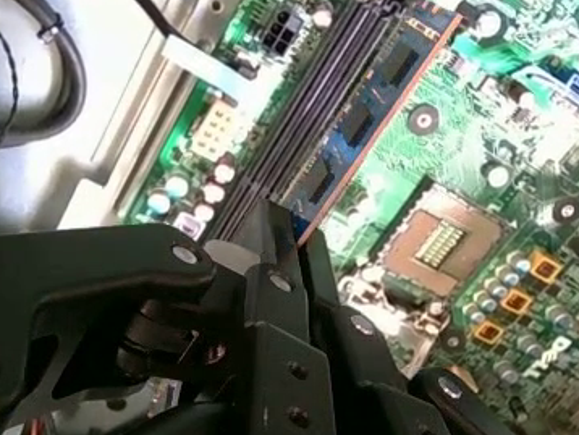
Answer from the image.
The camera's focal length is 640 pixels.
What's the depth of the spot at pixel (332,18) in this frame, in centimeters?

23

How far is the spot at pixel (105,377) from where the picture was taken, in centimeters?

10

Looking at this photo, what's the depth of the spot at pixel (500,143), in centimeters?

25

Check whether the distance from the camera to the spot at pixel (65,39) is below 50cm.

yes

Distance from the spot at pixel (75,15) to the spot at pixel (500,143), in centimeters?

17

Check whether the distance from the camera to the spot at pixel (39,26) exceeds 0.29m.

no

